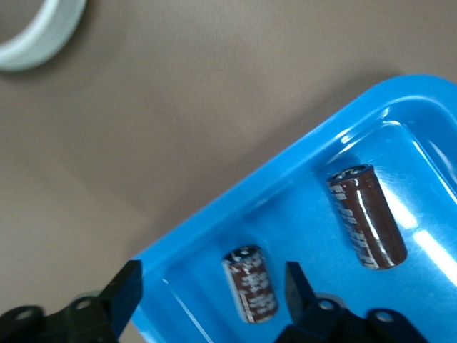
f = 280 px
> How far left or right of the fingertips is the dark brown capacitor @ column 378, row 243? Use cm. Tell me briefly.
Maybe 10.0 centimeters to the right.
